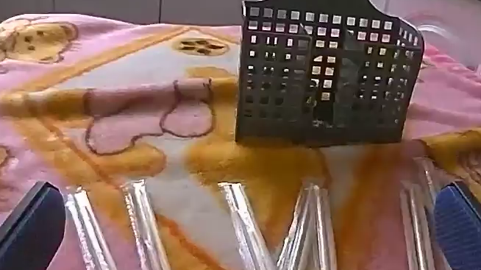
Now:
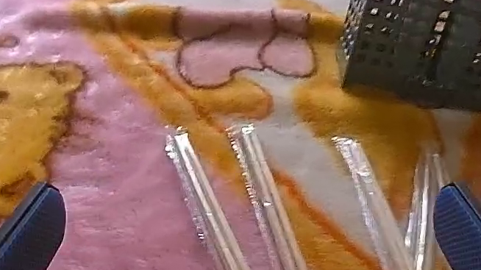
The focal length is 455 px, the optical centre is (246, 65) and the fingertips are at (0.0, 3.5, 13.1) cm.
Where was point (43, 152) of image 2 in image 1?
out of view
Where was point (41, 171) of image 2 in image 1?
out of view
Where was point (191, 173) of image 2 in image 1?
[87, 223]
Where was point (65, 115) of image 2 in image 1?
out of view
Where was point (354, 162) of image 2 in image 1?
[234, 202]
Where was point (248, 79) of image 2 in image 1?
[147, 144]
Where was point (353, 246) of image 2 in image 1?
out of view
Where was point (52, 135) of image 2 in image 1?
out of view
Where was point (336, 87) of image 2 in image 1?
[230, 140]
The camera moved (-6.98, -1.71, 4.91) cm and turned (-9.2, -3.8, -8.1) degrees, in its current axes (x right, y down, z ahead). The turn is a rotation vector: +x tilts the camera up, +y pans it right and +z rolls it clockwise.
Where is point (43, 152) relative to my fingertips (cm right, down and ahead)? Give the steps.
Match in image 1: out of view, so can't triangulate
Depth ≈ 24.8 cm
Right of the camera ≈ -12.1 cm
Down from the camera ≈ 5.2 cm
Offset = (right, down, depth) - fingertips = (-12.1, 5.2, 24.8) - (0.0, 3.5, 13.1) = (-12.1, 1.7, 11.7) cm
Between the fingers? no
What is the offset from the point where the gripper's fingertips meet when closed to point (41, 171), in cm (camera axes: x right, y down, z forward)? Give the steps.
Match in image 1: out of view, so can't triangulate
Depth ≈ 23.5 cm
Right of the camera ≈ -11.7 cm
Down from the camera ≈ 6.0 cm
Offset = (right, down, depth) - fingertips = (-11.7, 6.0, 23.5) - (0.0, 3.5, 13.1) = (-11.7, 2.5, 10.4) cm
Between the fingers? no
